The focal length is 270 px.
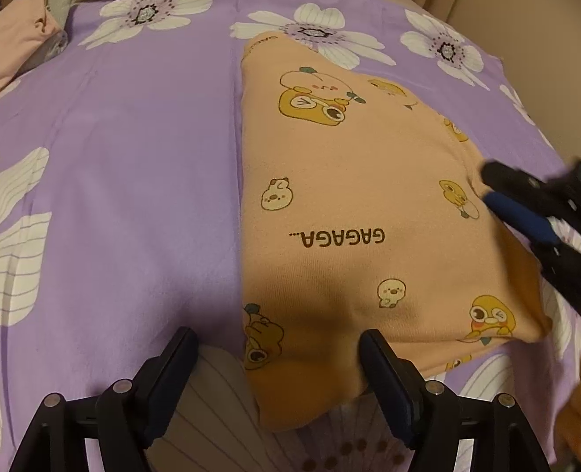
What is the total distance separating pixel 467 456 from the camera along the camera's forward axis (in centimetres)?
8.4

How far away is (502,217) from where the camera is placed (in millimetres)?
131

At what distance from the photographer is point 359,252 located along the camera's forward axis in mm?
98

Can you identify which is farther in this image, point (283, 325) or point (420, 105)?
point (420, 105)

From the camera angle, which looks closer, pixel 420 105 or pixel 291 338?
pixel 291 338

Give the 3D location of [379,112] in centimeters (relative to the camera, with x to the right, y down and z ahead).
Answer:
(4.9, -6.8, 13.3)

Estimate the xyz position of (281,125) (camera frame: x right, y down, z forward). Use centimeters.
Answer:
(-0.4, -4.9, 11.4)

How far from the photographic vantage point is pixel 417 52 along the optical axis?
0.378 metres

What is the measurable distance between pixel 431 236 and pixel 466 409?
73 millimetres

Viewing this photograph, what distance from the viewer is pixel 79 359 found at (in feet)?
0.272

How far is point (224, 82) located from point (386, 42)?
348 mm

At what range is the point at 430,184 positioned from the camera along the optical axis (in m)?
0.120

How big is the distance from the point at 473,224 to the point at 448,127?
86mm

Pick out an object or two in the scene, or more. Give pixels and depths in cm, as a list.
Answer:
- small peach garment (348,208): 10.2 cm
- purple flowered bedsheet (128,181): 13.3 cm

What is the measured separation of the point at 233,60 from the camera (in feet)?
0.746

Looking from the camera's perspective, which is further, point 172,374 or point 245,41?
point 245,41

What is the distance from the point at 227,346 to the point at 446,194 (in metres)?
0.126

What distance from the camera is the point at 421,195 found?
0.115 m
